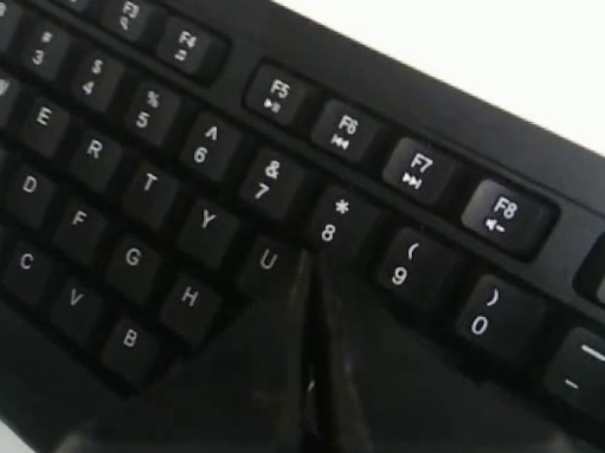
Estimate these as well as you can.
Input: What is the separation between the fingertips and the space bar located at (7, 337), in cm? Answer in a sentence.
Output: The distance separating the space bar located at (7, 337) from the fingertips is 10.1 cm.
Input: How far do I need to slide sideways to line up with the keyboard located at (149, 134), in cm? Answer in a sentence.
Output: Centering the tool tip on the keyboard located at (149, 134) calls for a sideways translation of 4.2 cm to the left.
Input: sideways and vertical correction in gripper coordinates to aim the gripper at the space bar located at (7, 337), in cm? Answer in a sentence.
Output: To center the space bar located at (7, 337) on the tool axis, the gripper moves 8.6 cm to the left and 3.4 cm down.
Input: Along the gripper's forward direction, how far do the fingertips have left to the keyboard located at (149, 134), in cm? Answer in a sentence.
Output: In the gripper's forward direction, the gap from the tips to the keyboard located at (149, 134) measures 4.5 cm.
